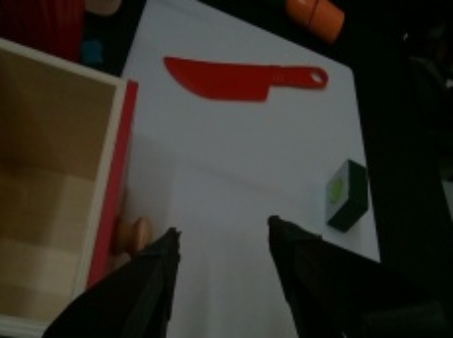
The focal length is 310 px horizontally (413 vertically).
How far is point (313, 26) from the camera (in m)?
0.396
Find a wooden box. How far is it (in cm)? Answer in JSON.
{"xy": [46, 137], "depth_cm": 19.9}
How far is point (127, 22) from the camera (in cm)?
32.8
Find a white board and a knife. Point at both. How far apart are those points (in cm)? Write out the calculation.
White board: pixel (214, 172), depth ≈ 28.1 cm
Knife: pixel (214, 82), depth ≈ 32.2 cm
Difference across the image ≈ 7.4 cm
Depth difference = 32.2 - 28.1 = 4.1 cm
Total distance = √(difference across the image² + depth difference²) = √(7.4² + 4.1²) = 8.5 cm
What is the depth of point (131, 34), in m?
0.322
